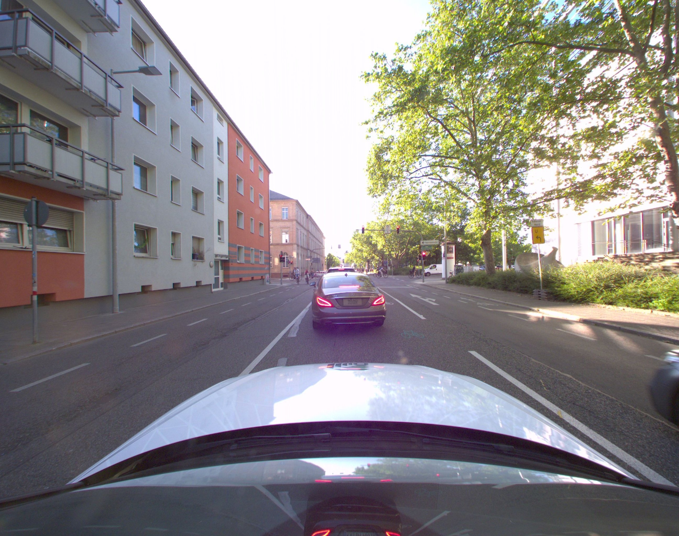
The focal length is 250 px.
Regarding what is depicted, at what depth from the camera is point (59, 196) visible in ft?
24.8

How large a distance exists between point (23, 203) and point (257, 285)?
1711 centimetres

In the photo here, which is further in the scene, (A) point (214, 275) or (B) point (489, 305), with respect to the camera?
(A) point (214, 275)

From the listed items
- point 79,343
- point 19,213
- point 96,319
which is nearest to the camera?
point 79,343

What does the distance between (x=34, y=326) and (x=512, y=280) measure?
61.8 feet

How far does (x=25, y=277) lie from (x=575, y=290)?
57.3ft

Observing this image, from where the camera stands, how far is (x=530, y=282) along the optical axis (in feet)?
39.5

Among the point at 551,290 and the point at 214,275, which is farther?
the point at 214,275

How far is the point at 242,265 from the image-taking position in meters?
20.5

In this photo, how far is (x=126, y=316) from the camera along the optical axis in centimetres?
857

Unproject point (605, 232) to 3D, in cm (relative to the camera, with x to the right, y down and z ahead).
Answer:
(2321, -303, 2255)

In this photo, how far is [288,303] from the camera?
11863 mm

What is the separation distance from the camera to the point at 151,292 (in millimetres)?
11219

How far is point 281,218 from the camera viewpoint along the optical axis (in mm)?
44839

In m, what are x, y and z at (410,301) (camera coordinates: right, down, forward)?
(2.98, 1.57, 11.47)

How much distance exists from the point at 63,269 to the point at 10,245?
1.18 m

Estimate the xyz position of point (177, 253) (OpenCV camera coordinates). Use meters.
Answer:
(-8.53, -0.67, 13.02)

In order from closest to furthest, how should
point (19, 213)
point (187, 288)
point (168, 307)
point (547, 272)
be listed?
point (19, 213) < point (168, 307) < point (547, 272) < point (187, 288)

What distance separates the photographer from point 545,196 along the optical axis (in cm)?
1395

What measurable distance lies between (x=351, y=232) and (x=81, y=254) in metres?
64.7

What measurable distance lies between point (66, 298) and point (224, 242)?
409 inches

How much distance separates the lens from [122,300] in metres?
9.79

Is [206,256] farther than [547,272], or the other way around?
[206,256]
